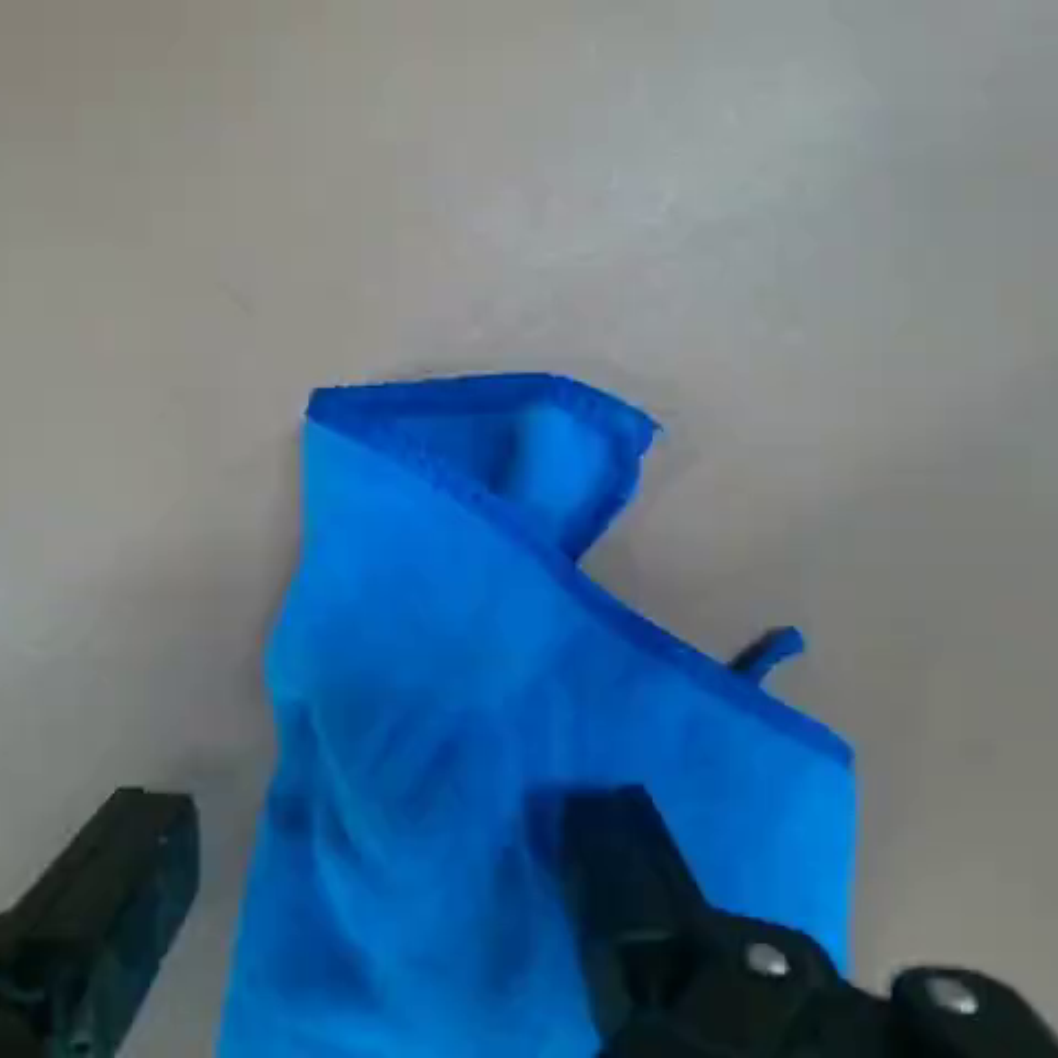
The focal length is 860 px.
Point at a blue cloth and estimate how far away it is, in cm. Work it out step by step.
Position in the image: (523, 728)
Endpoints: (274, 716), (805, 716)
Size in pixels = 805 − 274 = 531 px
Actual size ≈ 10.4 cm
Distance from the camera = focal length × actual size / size in pixels = 860 × 10.4 / 531 = 16.8 cm
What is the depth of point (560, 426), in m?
0.17
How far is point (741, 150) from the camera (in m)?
0.19
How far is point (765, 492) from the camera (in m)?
0.19
